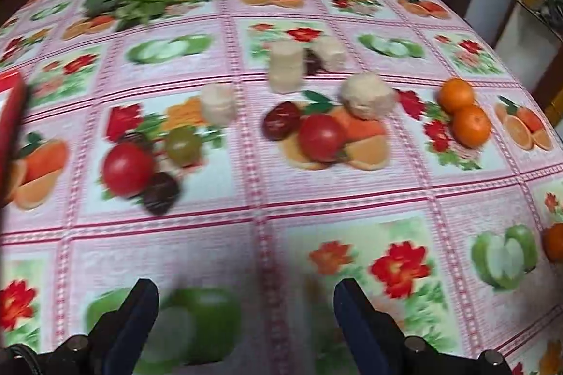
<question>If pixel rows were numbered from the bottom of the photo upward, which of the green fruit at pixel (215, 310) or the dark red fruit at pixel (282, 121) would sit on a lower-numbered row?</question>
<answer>The green fruit.</answer>
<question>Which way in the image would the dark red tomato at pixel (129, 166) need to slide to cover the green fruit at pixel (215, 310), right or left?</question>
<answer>Right.</answer>
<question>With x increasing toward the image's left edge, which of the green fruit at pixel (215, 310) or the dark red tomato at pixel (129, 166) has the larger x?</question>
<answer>The dark red tomato.</answer>
